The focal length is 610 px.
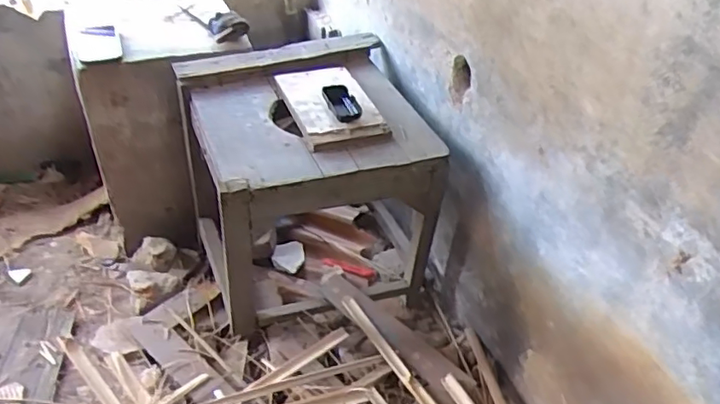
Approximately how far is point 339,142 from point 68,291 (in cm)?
71.6

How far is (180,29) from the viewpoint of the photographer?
1334 millimetres

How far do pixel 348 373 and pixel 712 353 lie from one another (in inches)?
25.15

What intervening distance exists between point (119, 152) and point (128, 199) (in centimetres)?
12.3

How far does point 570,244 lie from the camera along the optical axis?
37.25 inches

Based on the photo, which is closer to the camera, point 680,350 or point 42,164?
point 680,350

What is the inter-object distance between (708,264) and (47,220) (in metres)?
1.438

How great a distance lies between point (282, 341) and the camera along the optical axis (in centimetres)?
127.5

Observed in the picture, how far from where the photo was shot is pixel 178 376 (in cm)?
113.8

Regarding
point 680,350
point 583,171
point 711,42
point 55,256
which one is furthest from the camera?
point 55,256

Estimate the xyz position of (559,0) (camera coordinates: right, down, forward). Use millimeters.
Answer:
(279, -282, 851)

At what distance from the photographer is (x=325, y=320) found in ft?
4.360

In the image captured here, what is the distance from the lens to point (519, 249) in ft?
3.564

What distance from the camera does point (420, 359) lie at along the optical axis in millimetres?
1181

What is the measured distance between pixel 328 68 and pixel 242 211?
15.86 inches

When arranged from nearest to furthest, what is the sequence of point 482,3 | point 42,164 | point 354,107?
point 482,3 < point 354,107 < point 42,164

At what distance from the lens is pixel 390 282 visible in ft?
4.474

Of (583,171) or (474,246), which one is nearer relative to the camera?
(583,171)

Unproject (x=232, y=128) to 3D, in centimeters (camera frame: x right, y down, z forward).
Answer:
(-23.2, -13.4, 110.4)

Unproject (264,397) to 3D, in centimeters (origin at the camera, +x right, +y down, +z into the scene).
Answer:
(-17.8, 36.3, 112.7)

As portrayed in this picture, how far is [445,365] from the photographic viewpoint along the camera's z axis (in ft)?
3.851

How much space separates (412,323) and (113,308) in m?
0.649

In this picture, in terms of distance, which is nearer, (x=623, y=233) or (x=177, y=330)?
(x=623, y=233)
